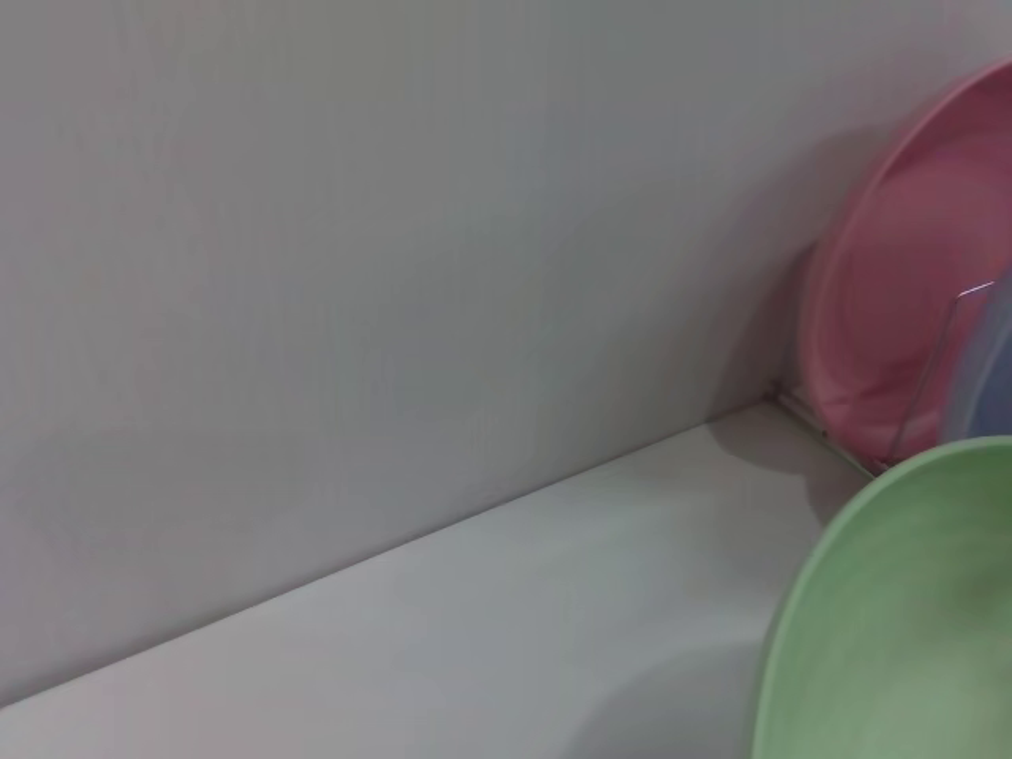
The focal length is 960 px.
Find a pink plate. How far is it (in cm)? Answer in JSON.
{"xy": [910, 301], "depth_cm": 47.0}
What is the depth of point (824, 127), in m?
0.436
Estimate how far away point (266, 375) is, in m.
0.357
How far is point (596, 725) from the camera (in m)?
0.376
